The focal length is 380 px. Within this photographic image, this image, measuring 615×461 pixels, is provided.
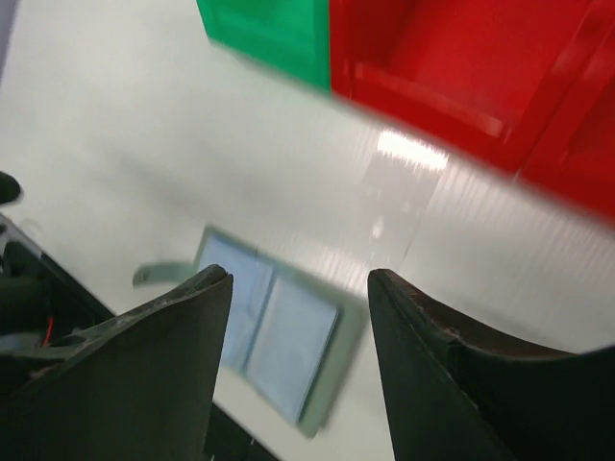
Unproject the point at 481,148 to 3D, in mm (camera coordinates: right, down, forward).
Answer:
(92, -41, 196)

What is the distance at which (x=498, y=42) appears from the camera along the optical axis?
0.724ft

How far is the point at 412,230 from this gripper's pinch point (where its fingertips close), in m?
0.123

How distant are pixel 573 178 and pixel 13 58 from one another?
628mm

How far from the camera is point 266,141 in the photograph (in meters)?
0.302

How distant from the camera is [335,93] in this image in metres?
0.238

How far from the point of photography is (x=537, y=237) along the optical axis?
214 mm

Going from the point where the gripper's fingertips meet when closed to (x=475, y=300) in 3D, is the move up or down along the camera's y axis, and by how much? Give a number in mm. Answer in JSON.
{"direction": "down", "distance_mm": 26}

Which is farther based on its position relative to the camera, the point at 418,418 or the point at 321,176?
the point at 321,176

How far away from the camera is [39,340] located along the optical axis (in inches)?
16.76

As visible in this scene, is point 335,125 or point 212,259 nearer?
point 335,125

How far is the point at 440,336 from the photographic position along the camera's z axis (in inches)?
3.10

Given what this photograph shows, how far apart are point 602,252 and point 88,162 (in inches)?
17.99

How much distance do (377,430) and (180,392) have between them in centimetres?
20.9

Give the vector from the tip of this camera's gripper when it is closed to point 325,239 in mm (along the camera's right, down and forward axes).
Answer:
(17, -10, 127)

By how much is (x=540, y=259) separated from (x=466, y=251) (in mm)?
40

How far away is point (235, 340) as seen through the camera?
0.305 meters

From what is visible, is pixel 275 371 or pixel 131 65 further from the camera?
pixel 131 65

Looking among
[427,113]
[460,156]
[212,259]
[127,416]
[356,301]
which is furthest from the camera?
[212,259]

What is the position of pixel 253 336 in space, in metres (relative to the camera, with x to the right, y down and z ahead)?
(-0.041, 0.086, 0.298)

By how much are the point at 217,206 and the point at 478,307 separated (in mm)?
215

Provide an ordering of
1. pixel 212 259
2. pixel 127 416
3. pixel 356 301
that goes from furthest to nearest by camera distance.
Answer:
1. pixel 212 259
2. pixel 356 301
3. pixel 127 416

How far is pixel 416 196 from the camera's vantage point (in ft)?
0.809

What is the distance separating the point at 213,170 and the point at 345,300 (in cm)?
15.9

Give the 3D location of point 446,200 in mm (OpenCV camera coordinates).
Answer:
(89, -17, 238)

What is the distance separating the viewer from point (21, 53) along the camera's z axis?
48.2cm

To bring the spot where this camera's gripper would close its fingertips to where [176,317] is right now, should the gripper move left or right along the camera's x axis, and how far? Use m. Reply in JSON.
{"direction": "left", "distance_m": 0.028}
